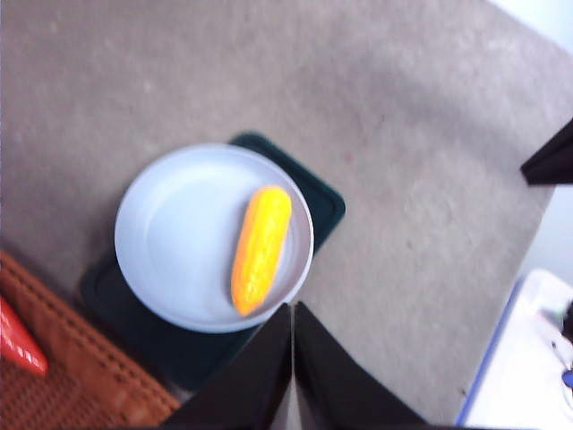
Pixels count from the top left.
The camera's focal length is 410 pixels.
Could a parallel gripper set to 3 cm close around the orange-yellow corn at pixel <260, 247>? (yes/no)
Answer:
no
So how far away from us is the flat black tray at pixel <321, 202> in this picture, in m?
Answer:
The flat black tray at pixel <321, 202> appears at a camera distance of 0.498 m.
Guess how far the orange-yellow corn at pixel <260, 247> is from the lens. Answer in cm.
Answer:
Relative to the camera, the orange-yellow corn at pixel <260, 247> sits at a depth of 41.9 cm.
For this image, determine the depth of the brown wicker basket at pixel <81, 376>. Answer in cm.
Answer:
The brown wicker basket at pixel <81, 376> appears at a camera distance of 35.4 cm.
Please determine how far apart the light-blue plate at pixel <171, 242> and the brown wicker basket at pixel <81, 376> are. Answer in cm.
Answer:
A string stretched from the light-blue plate at pixel <171, 242> to the brown wicker basket at pixel <81, 376> would measure 15.0 cm.
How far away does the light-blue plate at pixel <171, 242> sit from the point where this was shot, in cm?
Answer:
The light-blue plate at pixel <171, 242> sits 44.2 cm from the camera.
